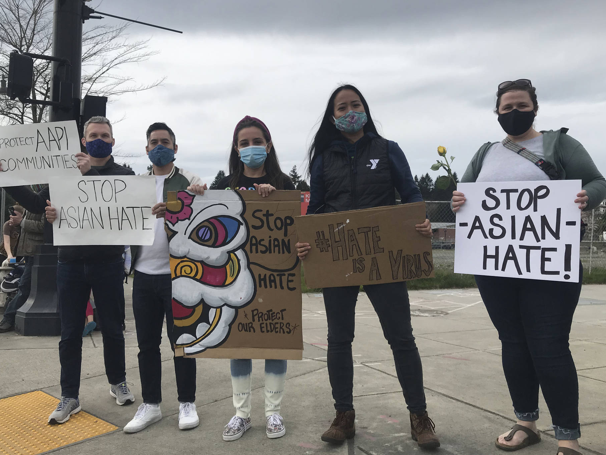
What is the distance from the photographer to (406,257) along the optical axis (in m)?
2.92

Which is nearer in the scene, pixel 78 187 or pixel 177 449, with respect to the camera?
pixel 177 449

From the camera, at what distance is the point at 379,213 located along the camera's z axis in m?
2.88

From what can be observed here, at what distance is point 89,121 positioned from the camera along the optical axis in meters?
3.54

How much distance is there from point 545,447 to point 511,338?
0.62 meters

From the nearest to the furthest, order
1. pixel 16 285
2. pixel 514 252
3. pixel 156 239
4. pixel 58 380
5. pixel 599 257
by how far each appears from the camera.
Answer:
pixel 514 252 → pixel 156 239 → pixel 58 380 → pixel 16 285 → pixel 599 257

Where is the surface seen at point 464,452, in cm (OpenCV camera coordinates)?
(86, 120, 271)

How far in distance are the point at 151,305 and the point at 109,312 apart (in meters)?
0.46

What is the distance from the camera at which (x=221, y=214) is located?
3123 mm

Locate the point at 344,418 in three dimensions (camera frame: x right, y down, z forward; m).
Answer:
(0.24, 1.09, 2.89)

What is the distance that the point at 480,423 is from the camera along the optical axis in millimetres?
3122

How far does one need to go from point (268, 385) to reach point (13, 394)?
215cm

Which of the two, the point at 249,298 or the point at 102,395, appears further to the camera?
the point at 102,395

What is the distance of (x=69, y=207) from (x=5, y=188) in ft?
1.65

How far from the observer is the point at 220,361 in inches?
184

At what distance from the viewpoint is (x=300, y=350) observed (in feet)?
9.95

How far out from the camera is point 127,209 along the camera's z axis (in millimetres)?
3288

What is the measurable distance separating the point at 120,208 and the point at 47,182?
675 millimetres

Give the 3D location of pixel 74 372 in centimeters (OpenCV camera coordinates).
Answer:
(-156, 98, 342)

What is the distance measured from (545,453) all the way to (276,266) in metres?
1.78

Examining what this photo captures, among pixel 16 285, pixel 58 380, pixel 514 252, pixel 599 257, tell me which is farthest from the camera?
pixel 599 257

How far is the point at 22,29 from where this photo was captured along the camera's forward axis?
1297cm

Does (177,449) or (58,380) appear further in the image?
(58,380)
